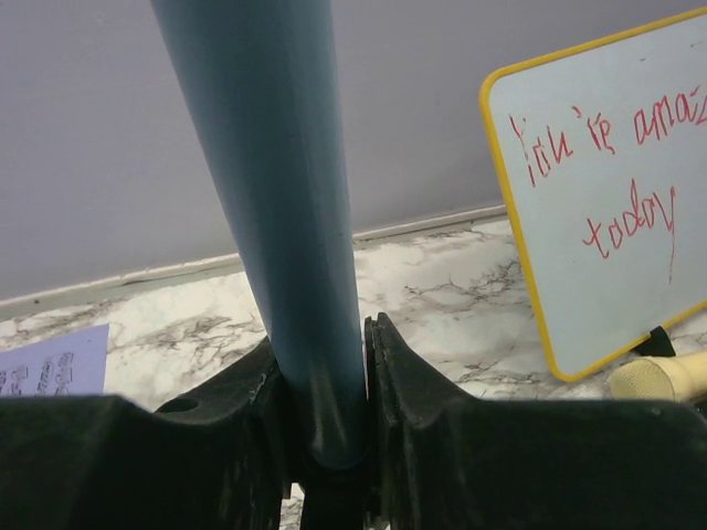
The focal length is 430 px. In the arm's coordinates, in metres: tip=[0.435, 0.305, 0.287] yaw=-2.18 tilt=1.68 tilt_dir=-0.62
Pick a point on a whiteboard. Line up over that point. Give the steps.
Whiteboard: at (598, 124)
Where the gripper would land: below the image
Gap right in the image ~ 0.212 m
Gap up in the image ~ 0.262 m
Image right, in the arm's axes = (cos(yaw), sin(yaw)) = (cos(-2.18), sin(-2.18)) = (-0.572, -0.820)
Image up, in the arm's axes = (-sin(yaw), cos(yaw)) = (0.820, -0.572)
Move = gap right * image right + gap up * image up = 0.212 * (-0.572, -0.820) + 0.262 * (0.820, -0.572) = (0.094, -0.324) m
Goal = tip + move = (0.435, 0.305) + (0.094, -0.324) = (0.529, -0.019) m
Length of the move = sqrt(0.094**2 + (-0.324)**2) = 0.337 m
Already lined up (within 0.02 m)? 0.337 >= 0.02, so no
